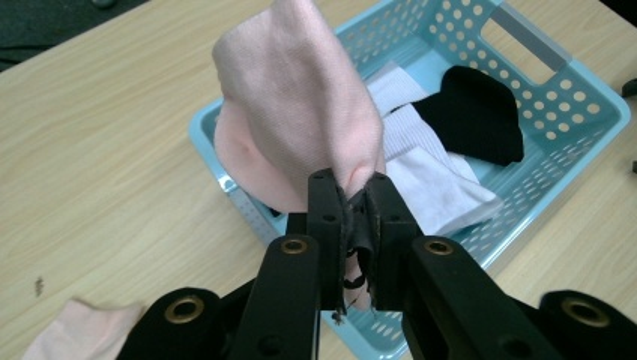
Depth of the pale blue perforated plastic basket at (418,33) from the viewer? 14.6 in
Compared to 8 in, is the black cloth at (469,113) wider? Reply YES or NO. NO
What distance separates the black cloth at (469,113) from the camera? 12.8 in
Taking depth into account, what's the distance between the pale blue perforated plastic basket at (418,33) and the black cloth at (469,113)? 4.6 in
